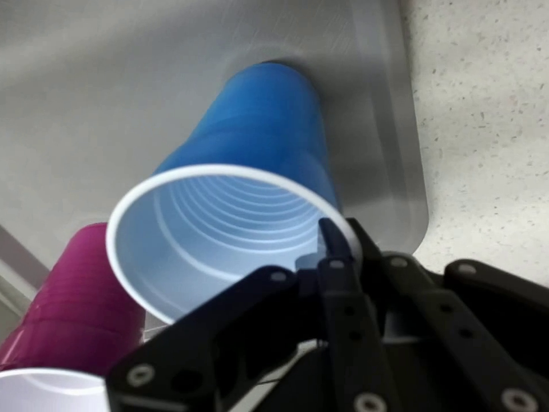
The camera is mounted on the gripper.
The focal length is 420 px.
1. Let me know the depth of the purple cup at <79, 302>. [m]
0.234 m
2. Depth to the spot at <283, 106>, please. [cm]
18.7 cm
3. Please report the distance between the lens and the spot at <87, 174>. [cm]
26.9 cm
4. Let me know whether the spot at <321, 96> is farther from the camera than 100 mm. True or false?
True
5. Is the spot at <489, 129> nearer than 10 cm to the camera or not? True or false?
False
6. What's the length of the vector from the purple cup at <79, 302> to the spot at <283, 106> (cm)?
15.8 cm
